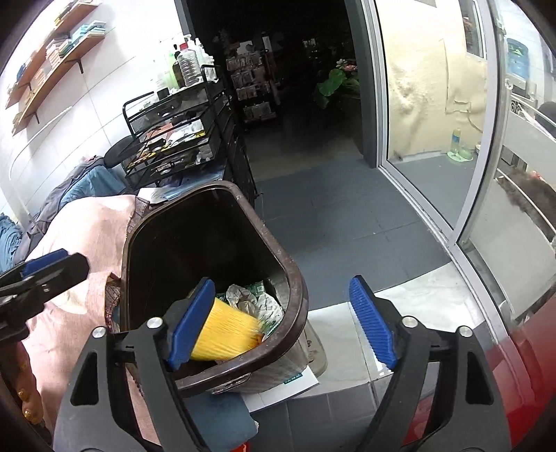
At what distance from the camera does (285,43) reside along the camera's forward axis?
97.81 inches

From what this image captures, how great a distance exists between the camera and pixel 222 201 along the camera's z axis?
0.351 metres

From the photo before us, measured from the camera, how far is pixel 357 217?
111.9cm

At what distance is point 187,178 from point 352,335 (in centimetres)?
85.3

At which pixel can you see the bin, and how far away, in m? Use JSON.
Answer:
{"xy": [295, 278], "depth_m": 0.183}

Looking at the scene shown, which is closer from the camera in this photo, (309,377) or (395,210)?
(309,377)

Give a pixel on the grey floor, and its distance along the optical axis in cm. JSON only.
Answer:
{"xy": [347, 216], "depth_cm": 114.0}

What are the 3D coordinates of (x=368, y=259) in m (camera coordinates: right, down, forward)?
(0.395, 0.158, 0.913)

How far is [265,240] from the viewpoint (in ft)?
0.745

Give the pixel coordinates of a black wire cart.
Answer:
(173,146)

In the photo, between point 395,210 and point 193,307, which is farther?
point 395,210

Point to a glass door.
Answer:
(434, 104)

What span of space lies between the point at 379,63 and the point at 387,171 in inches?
29.07

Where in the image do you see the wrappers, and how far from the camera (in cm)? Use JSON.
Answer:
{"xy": [257, 304], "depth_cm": 45.2}

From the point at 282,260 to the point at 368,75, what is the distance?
1.317 meters

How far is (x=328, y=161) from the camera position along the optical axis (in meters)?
1.638

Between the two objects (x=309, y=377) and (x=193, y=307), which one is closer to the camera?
(x=193, y=307)

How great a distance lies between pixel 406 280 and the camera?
2.588 feet

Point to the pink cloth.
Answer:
[87, 222]

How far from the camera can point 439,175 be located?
115.6cm

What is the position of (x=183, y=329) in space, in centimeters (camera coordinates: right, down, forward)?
(-4.0, 4.2, 7.2)

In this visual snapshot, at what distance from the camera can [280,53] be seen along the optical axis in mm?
2595

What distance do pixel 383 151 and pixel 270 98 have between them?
2.164 meters
